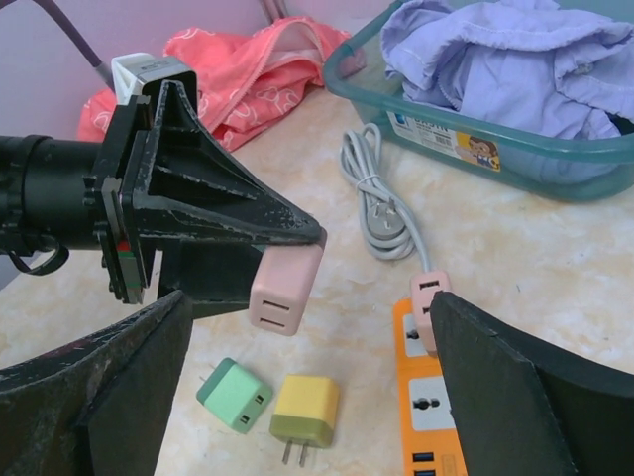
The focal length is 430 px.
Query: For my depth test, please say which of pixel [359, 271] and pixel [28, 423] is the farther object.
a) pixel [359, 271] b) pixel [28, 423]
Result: a)
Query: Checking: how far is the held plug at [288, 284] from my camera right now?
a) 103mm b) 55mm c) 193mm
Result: c)
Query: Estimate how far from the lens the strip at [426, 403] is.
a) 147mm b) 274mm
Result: b)
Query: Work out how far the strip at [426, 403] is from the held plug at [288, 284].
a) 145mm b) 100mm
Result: a)
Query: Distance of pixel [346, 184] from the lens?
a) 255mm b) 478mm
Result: b)
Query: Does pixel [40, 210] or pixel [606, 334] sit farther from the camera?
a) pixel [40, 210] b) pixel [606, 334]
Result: b)
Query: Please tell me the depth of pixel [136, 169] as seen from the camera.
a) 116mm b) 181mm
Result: b)
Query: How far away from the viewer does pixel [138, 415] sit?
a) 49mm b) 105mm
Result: b)
